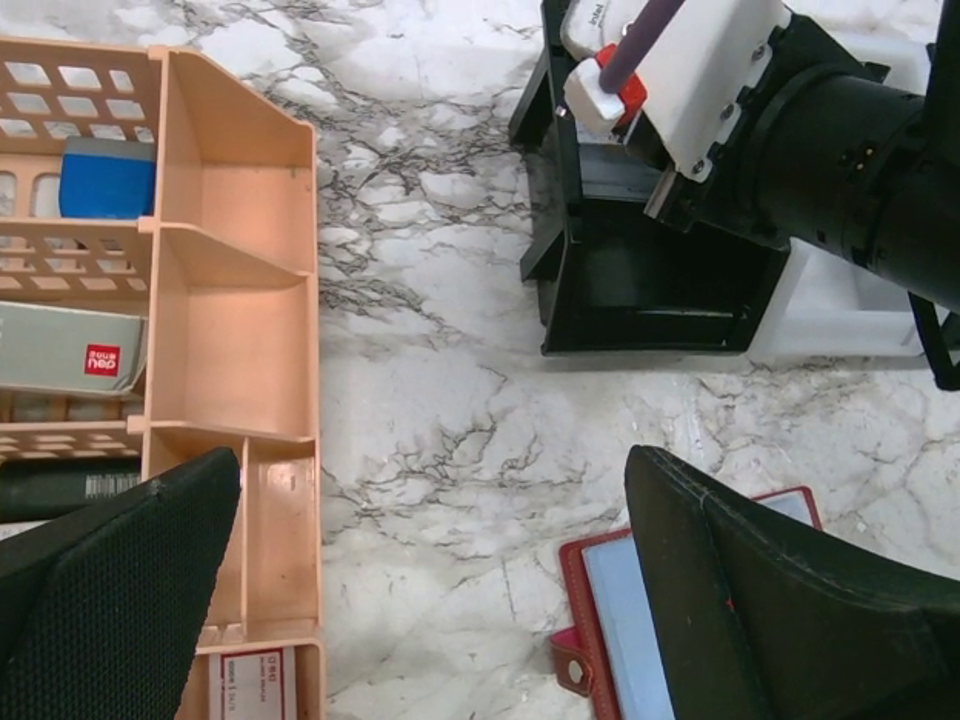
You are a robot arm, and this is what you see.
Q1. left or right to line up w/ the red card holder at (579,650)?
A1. For the red card holder at (579,650), it's right.

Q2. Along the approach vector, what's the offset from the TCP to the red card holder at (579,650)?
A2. About 2.8 centimetres.

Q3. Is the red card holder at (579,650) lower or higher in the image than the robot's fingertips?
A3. The red card holder at (579,650) is lower in the image.

